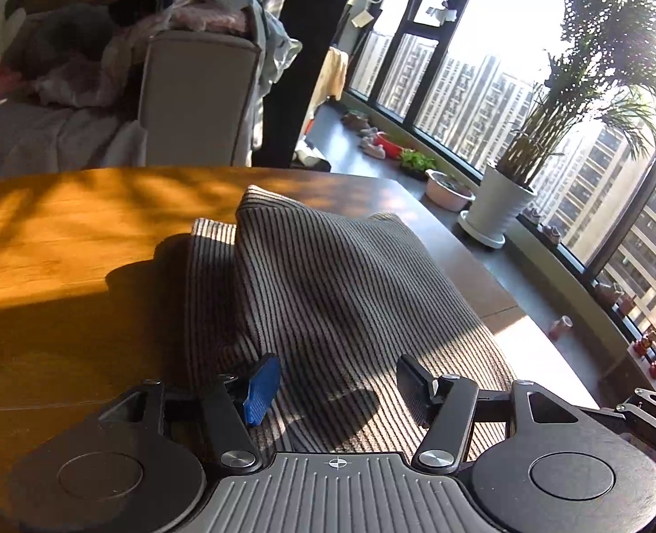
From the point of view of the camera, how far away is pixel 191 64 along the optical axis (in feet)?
1.792

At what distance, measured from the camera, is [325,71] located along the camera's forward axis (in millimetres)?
1411

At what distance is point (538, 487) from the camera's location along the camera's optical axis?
4.3 centimetres

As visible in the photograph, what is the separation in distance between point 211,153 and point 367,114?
278.5 cm

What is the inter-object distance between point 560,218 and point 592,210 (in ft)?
0.764

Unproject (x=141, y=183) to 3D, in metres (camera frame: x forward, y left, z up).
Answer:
(0.291, 0.185, 0.084)

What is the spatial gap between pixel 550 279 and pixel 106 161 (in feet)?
6.721

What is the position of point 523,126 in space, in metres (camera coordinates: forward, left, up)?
(1.474, -1.040, 0.767)

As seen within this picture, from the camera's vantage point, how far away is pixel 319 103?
152.8cm

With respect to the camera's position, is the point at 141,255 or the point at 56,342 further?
the point at 141,255

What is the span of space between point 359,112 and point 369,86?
0.444 m

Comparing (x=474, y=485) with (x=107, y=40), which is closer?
(x=474, y=485)

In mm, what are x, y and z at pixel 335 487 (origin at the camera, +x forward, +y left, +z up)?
(51, -1, -40)

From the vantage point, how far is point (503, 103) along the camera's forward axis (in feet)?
6.297

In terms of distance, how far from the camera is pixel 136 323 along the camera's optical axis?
0.178 meters

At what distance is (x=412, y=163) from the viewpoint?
2234 millimetres

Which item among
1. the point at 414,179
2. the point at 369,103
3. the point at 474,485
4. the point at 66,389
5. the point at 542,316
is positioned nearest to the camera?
the point at 474,485

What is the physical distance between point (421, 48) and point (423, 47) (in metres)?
0.025

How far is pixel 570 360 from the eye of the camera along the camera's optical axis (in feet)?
3.888

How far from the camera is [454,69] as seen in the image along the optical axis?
2218 mm

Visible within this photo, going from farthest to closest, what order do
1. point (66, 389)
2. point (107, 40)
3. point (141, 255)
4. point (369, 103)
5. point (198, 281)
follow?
1. point (369, 103)
2. point (107, 40)
3. point (141, 255)
4. point (198, 281)
5. point (66, 389)

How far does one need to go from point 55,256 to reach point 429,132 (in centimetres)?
283.3

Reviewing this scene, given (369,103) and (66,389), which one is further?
(369,103)
